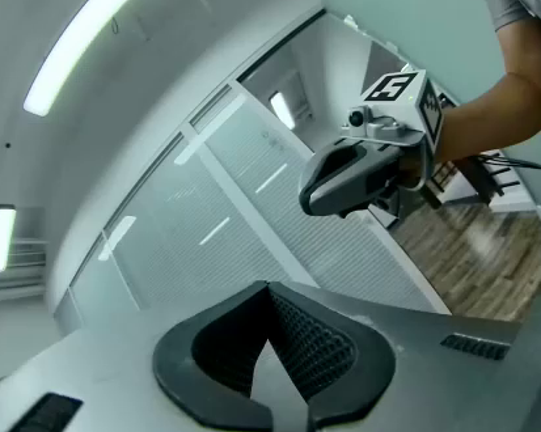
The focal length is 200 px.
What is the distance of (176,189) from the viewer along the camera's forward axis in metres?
1.392

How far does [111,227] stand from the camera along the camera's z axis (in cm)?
159.6

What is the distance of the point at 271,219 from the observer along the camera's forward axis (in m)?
1.200

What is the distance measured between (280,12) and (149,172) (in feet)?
5.775

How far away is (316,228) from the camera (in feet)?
3.726

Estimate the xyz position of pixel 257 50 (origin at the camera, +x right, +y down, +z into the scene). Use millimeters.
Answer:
(-89, -1262, 1194)

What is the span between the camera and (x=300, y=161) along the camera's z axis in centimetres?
115.0

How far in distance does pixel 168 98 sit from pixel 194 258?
1363 millimetres

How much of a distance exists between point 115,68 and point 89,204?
1484 mm

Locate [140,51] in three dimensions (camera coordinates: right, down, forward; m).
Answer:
(-1.248, -1.539, 1.270)

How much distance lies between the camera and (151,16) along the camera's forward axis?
1.121 meters

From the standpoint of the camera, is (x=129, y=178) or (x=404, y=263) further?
(x=129, y=178)

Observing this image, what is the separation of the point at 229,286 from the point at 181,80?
5.563ft

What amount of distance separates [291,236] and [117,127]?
194.8 cm

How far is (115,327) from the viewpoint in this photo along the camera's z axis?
161.7 centimetres

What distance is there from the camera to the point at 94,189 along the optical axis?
1.664m

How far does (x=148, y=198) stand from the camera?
1467 mm

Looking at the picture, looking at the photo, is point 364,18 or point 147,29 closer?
point 364,18

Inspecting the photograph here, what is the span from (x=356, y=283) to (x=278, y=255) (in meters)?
0.479

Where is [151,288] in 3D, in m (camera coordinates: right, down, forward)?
(-0.969, 0.630, 1.468)
